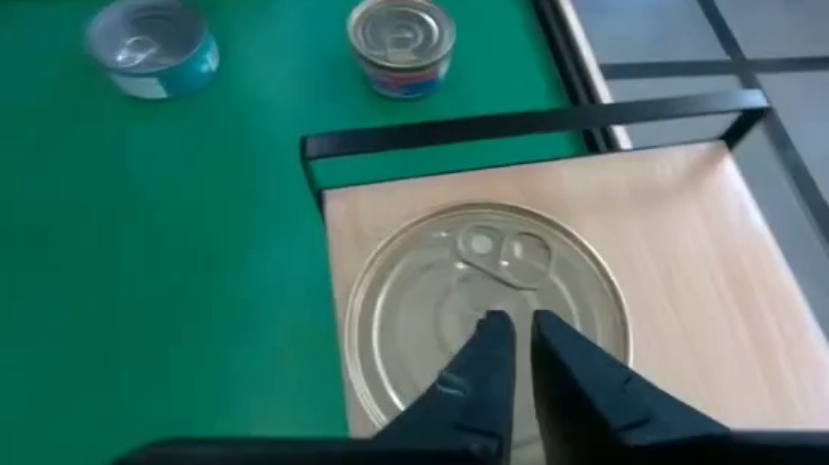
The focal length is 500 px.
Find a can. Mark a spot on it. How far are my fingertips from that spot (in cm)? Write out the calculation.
Where the fingertips would meet: at (532, 336), depth ≈ 10.9 cm
Can: at (149, 40), depth ≈ 38.2 cm
Ahead = object depth - fingertip depth = 38.2 - 10.9 = 27.3 cm
Right of the fingertips ≈ -27.1 cm
Down from the fingertips ≈ -18.4 cm
Straight-line distance = √(ahead² + right² + down²) = √(27.3² + (-27.1)² + (-18.4)²) = 42.6 cm
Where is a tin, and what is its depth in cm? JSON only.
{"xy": [484, 256], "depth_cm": 20.4}
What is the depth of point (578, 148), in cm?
42.4
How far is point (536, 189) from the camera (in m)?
0.221
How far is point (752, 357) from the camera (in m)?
0.198
